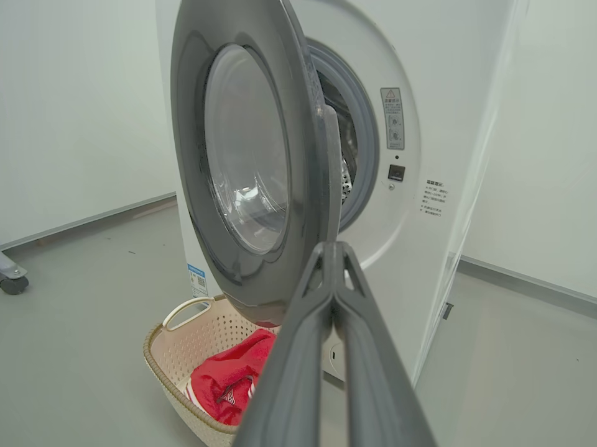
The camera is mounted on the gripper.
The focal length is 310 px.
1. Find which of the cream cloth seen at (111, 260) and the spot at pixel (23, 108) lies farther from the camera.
I don't see the cream cloth anywhere in the frame.
2. Point to a cream basket.
(171, 347)
3. Point to a white washing machine.
(421, 143)
4. How far apart are the spot at pixel (81, 189) and the red clothes seen at (225, 378) in real space, point to point?
about 886 millimeters
